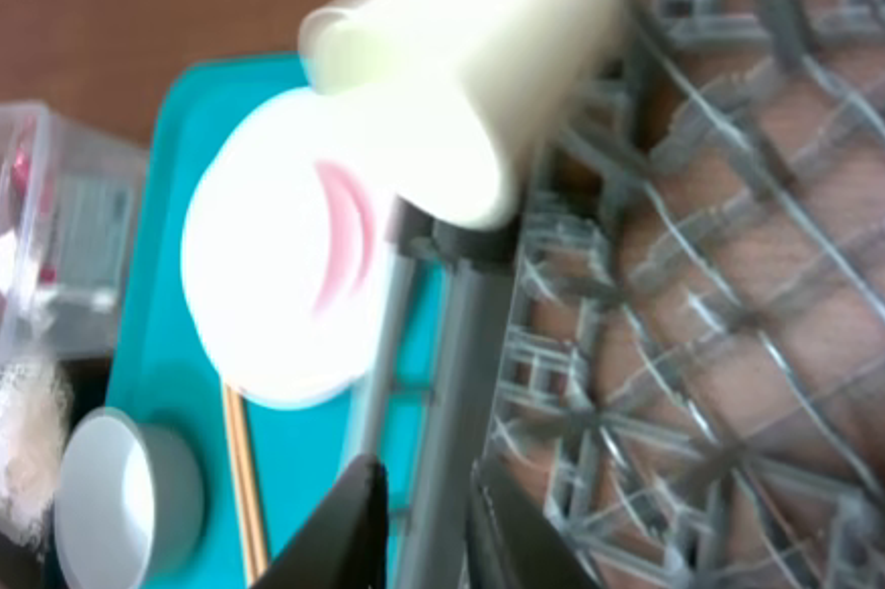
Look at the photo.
The Euclidean distance from the gripper fingertips to the white cup located at (470, 51) is 0.121 m.
